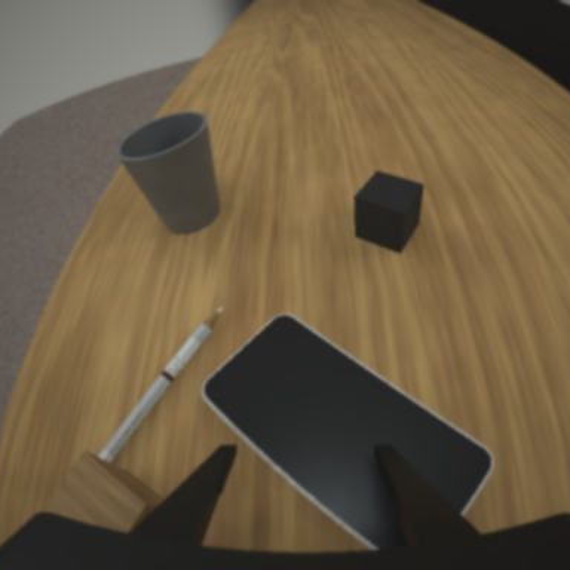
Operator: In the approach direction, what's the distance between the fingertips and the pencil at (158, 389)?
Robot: 2 inches.
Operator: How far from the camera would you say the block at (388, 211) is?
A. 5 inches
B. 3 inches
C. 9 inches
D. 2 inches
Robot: C.
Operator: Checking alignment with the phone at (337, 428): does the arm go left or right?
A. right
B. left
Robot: A.
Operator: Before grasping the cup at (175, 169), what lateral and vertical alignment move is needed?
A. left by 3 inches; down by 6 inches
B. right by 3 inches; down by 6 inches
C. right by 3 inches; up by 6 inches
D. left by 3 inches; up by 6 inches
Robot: D.
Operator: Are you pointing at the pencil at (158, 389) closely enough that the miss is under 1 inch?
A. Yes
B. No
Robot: B.
